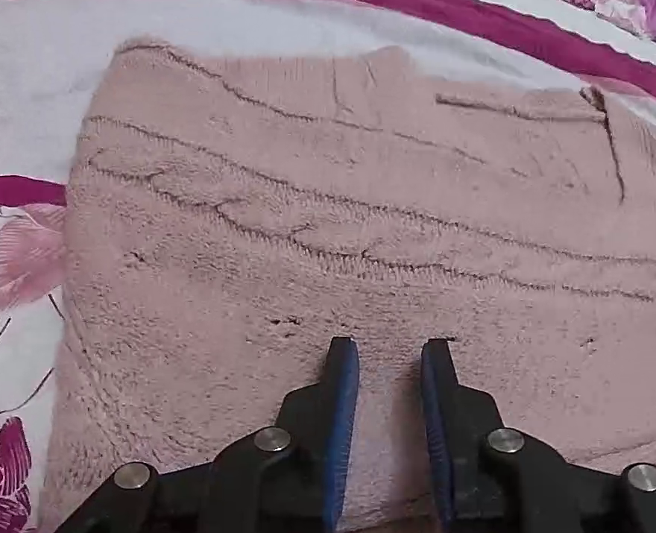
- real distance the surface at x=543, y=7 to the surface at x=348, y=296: 539 mm.
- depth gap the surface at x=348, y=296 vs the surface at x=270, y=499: 62 mm.
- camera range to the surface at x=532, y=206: 180 mm.
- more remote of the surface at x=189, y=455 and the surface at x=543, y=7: The surface at x=543, y=7.
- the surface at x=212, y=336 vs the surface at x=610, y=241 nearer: The surface at x=212, y=336.
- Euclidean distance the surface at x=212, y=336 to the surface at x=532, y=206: 141 mm.
